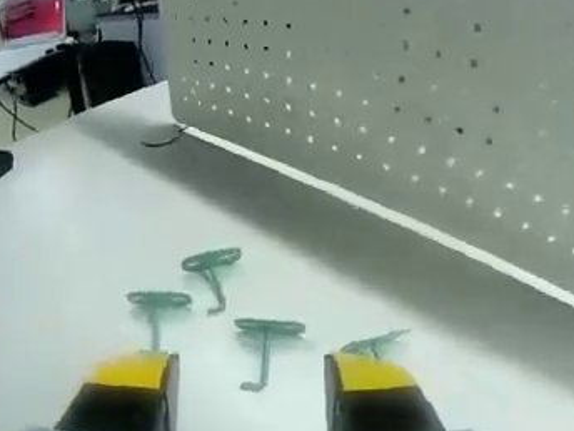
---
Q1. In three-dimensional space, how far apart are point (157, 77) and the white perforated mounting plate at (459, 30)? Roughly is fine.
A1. 247 cm.

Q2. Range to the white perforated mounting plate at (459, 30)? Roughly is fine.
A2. 19 cm.

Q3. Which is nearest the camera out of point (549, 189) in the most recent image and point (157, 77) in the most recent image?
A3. Point (549, 189) in the most recent image.

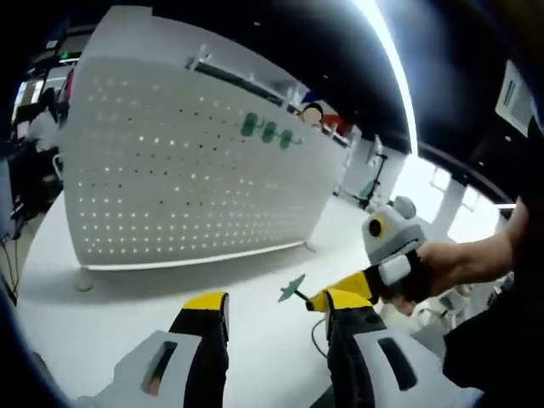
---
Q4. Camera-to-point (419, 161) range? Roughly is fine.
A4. 379 cm.

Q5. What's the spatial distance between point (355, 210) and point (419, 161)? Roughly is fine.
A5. 408 cm.

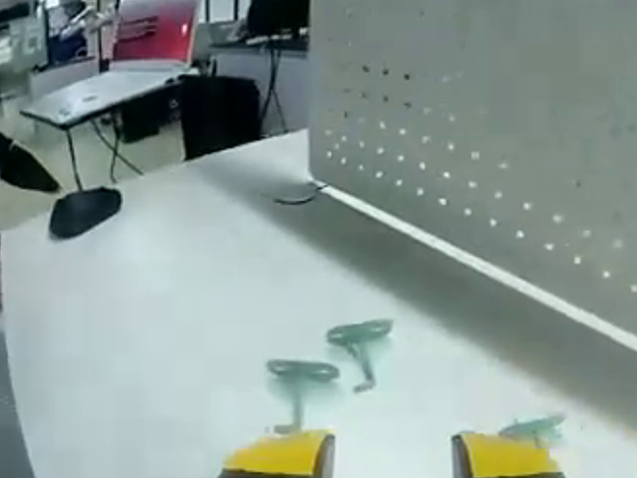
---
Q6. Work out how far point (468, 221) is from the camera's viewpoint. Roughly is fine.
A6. 34 cm.

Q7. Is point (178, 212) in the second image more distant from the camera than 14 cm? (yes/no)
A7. Yes.

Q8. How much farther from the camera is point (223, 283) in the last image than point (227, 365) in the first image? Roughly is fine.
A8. 14 cm.

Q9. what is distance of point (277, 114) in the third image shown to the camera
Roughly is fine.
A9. 252 cm.

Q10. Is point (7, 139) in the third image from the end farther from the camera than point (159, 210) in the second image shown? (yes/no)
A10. Yes.

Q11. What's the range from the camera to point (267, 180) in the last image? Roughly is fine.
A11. 52 cm.

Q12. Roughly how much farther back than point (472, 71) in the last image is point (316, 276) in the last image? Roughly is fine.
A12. 6 cm.

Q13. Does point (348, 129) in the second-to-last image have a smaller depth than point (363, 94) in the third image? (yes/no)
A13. No.

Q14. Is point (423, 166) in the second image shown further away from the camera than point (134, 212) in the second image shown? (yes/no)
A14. Yes.

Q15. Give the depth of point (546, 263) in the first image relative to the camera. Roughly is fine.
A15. 23 cm.

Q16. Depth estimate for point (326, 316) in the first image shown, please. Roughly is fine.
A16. 23 cm.

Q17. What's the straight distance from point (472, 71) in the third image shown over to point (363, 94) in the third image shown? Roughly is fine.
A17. 13 cm.

